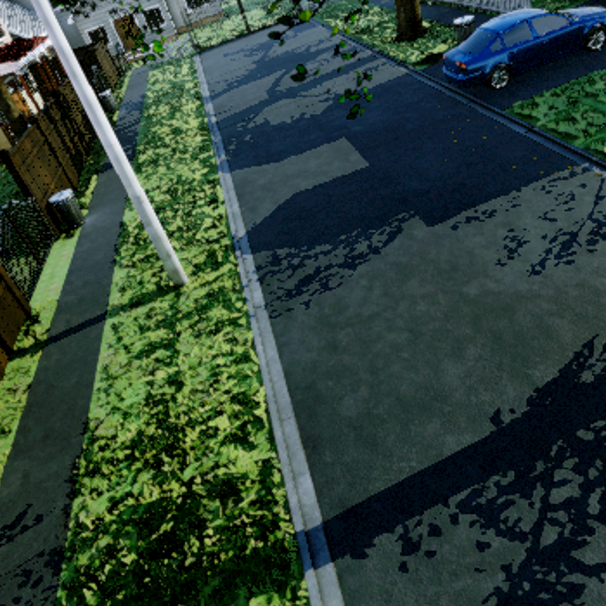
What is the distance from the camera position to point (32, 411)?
30.3 feet

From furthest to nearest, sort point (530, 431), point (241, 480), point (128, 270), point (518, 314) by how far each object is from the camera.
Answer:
point (128, 270)
point (518, 314)
point (241, 480)
point (530, 431)

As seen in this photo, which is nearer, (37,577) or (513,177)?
(37,577)

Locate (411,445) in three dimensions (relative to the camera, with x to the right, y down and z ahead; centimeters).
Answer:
(129, 168, 676)

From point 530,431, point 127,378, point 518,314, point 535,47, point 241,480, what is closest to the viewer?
point 530,431

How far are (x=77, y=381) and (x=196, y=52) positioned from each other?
93.3 feet

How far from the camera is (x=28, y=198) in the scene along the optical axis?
543 inches

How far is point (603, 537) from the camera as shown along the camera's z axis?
17.6 ft

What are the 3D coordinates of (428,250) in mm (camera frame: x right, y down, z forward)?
(2213, -961, 9742)

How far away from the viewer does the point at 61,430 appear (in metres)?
8.64

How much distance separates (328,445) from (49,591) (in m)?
3.58

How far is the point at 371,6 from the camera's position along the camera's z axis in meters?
28.1

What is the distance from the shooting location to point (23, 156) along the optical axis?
14.4 metres

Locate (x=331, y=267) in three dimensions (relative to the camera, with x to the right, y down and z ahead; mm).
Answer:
(530, -688, 10219)

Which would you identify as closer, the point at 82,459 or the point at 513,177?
the point at 82,459

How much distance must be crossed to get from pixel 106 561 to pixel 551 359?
19.4 feet

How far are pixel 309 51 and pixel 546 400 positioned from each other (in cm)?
2208

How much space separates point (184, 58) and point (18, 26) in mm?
10143

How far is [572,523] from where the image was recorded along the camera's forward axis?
555 centimetres

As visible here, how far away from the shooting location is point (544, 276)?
8372 mm

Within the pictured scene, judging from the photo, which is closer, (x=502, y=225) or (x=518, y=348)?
(x=518, y=348)

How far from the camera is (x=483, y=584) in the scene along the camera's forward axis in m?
5.37

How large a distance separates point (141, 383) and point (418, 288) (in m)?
4.74
